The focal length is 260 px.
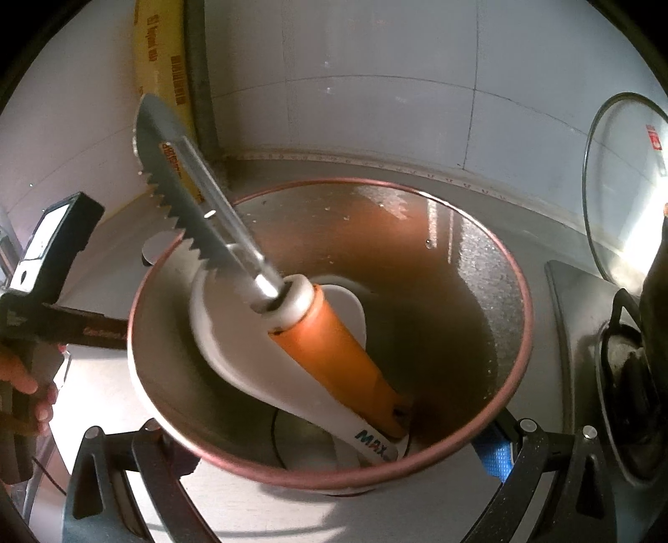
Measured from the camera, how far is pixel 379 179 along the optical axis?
37.3 cm

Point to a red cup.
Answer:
[472,267]

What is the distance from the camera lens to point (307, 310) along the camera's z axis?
0.08 meters

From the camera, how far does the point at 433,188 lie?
33.4 centimetres

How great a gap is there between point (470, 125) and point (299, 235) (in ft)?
1.06

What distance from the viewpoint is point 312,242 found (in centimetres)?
10.9

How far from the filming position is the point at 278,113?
0.37 meters

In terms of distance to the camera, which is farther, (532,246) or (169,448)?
(532,246)

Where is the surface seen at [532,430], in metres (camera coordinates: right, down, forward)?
(0.070, 0.050, 0.062)

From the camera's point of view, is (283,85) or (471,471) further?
(283,85)

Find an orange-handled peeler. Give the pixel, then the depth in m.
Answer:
[334,333], 0.092 m

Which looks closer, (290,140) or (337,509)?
(337,509)

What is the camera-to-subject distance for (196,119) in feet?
1.01

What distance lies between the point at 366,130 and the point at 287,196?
324 millimetres

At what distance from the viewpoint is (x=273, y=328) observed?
0.265 ft

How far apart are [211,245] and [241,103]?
492 millimetres

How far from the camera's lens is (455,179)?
1.032ft

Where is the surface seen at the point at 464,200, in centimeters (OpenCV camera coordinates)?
(18.2, -13.3, 32.3)

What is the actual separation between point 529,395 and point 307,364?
182 millimetres
